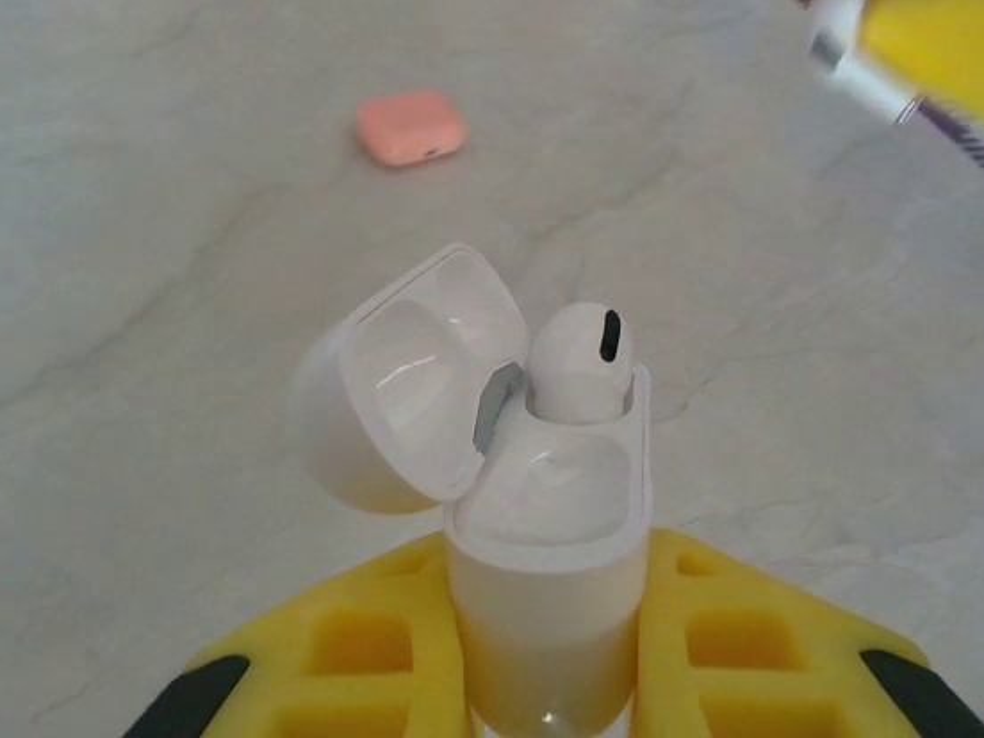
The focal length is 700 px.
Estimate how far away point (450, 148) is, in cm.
40.4
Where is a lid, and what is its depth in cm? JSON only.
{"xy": [400, 375], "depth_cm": 7.6}
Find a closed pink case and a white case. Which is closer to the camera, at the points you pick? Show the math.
Closed pink case: pixel (410, 127), depth ≈ 39.0 cm
White case: pixel (546, 569), depth ≈ 6.1 cm
Compare the depths: 6.1 < 39.0
Answer: white case
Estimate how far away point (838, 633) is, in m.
0.06
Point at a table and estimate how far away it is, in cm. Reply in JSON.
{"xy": [182, 259], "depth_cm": 31.8}
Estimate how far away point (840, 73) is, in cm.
14.4
